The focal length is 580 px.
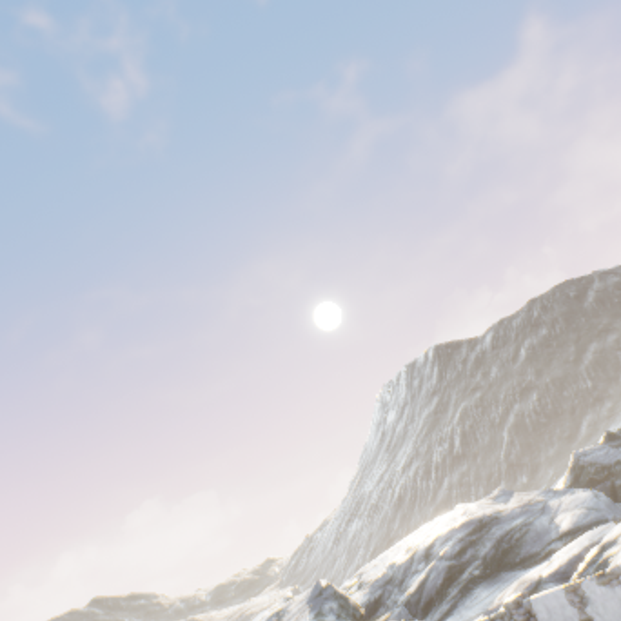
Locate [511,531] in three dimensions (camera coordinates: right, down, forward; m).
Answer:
(10.44, 11.17, 30.22)

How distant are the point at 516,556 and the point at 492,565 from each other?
127 cm

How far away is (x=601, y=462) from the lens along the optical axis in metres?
36.2

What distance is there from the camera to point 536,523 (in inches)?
1196

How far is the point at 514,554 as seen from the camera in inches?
1135

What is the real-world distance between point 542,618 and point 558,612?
59 cm

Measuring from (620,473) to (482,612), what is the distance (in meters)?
16.9

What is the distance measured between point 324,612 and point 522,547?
34.1ft

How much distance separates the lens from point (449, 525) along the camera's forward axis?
110 feet

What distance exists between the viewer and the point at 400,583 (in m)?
30.1

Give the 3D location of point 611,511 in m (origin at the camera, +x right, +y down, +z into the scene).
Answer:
(14.95, 9.77, 28.66)

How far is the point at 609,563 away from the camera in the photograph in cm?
2143

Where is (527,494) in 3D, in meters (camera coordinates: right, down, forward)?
(12.98, 10.73, 34.55)

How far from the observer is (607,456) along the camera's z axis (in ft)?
119

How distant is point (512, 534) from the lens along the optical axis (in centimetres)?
3003

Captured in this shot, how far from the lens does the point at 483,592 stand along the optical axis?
26.1 metres
